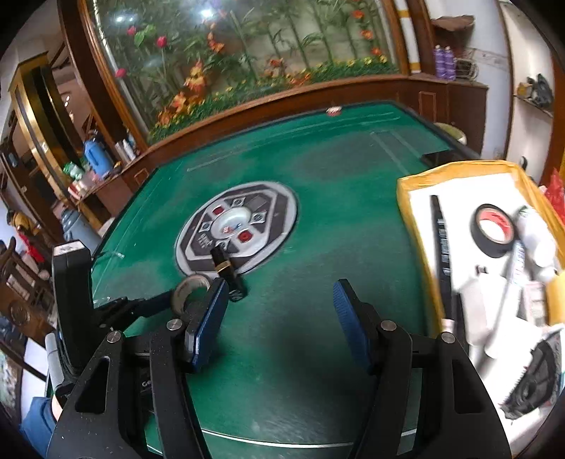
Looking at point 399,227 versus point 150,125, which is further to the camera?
point 150,125

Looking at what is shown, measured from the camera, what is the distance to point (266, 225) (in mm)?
272

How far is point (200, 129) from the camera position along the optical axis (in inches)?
44.86

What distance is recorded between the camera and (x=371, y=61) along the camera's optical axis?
88.0 centimetres

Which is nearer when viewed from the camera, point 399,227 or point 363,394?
point 363,394

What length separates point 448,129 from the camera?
80.6 cm

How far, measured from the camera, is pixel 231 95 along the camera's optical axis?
1090 millimetres

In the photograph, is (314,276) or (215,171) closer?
(314,276)

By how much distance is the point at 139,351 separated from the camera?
0.058 meters

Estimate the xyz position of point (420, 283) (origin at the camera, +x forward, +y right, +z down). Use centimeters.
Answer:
(16.0, 12.4, 4.6)

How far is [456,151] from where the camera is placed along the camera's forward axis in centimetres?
25.5

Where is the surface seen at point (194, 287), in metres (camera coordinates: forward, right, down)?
(0.228, -0.096, 0.063)

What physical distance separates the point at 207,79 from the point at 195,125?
29.2 cm

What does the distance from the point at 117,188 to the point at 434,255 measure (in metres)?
1.756

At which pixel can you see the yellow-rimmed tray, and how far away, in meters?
(410,211), 0.172 meters

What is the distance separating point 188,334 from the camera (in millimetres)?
68

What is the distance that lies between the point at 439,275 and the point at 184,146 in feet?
4.628

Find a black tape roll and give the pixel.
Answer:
(492, 229)

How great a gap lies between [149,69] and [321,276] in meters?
1.524
